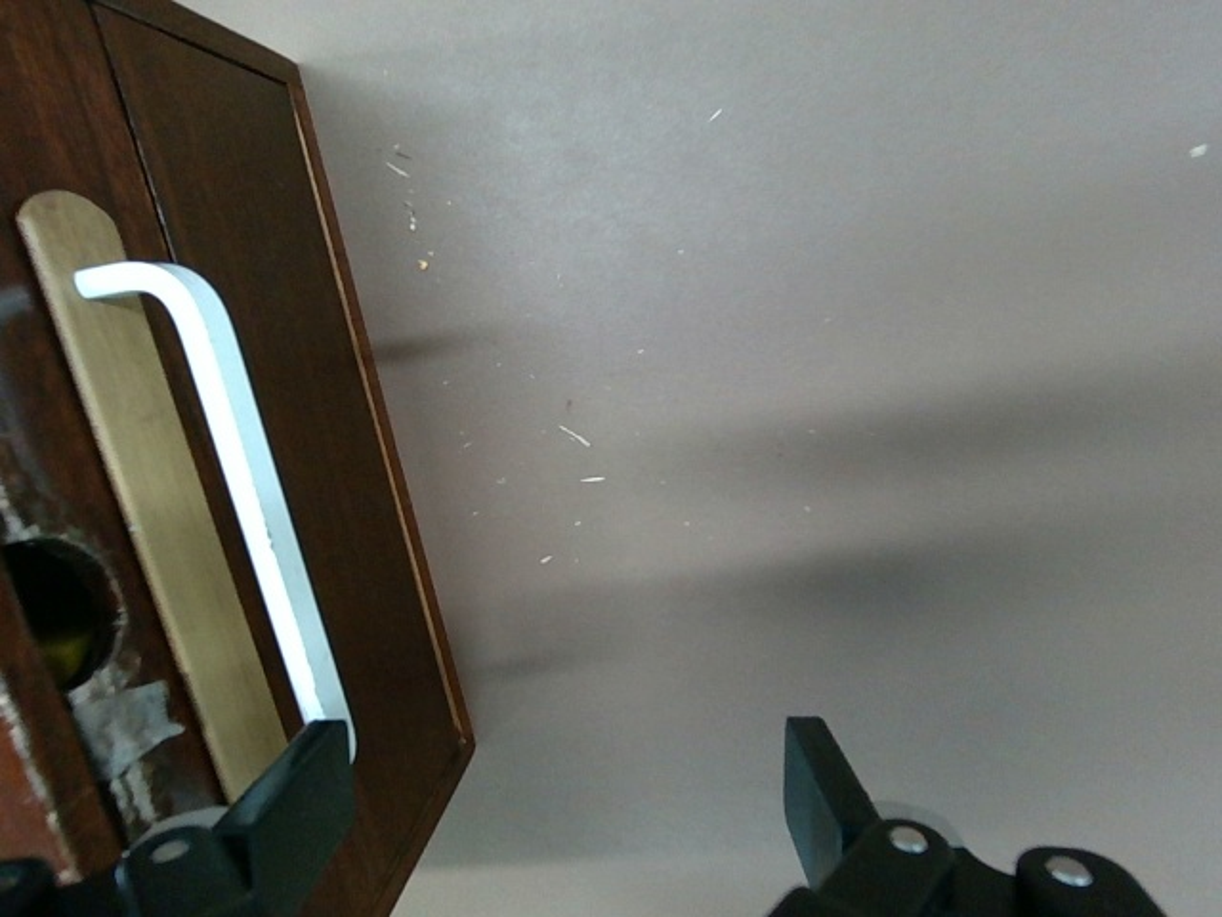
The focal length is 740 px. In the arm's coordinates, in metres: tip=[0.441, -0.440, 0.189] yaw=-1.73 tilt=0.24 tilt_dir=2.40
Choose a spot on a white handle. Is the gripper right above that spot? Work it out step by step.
White handle: pixel (230, 470)
Spot straight below the gripper: (649, 481)
Offset right in the image ≈ -0.100 m
Offset up in the image ≈ 0.051 m
Image right, in the arm's axes = (cos(yaw), sin(yaw)) = (cos(-1.73), sin(-1.73)) = (-0.159, -0.987)
Image up, in the arm's axes = (-sin(yaw), cos(yaw)) = (0.987, -0.159)
Move = offset right × image right + offset up × image up = -0.100 × (-0.159, -0.987) + 0.051 × (0.987, -0.159) = (0.066, 0.091) m
New position = tip + move = (0.441, -0.440) + (0.066, 0.091) = (0.507, -0.349) m
Length of the move = √(0.066² + 0.091²) = 0.112 m
Lined up (within 0.02 m)? 0.112 ≥ 0.02, so no
